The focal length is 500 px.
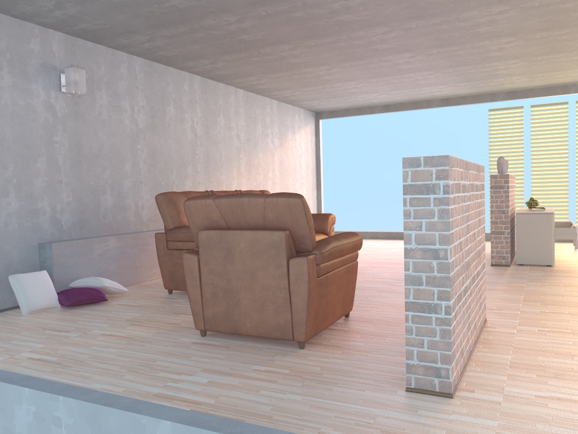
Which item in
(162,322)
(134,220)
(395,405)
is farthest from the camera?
(134,220)

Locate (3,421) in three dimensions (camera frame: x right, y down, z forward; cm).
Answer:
(-123, 89, 217)

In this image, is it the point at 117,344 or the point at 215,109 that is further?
the point at 215,109

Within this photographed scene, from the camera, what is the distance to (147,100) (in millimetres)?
5682

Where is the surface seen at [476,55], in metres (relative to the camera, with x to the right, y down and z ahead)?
(2.20, -1.91, 5.90)

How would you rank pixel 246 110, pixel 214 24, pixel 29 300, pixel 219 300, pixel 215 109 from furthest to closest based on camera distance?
pixel 246 110 > pixel 215 109 > pixel 214 24 > pixel 29 300 > pixel 219 300

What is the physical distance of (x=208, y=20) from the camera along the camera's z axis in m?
4.47

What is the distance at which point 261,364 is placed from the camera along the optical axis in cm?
269

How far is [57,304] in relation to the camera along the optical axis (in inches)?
166

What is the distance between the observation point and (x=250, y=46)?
5293 millimetres

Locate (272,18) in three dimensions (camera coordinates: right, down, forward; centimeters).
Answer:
(-14, -177, 447)

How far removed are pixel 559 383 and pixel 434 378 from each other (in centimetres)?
62

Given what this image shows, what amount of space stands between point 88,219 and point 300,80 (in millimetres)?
3518

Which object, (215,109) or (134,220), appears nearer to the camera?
(134,220)

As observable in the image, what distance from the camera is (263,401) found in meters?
2.21

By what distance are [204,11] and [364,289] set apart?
9.28 ft

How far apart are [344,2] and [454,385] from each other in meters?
3.17

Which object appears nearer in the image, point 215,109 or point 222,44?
point 222,44

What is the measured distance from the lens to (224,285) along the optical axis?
3.07 metres

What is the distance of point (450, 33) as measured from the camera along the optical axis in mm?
5030

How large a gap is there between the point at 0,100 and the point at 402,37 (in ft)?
12.4

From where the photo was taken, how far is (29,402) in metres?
2.08

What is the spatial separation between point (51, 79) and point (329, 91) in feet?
14.1
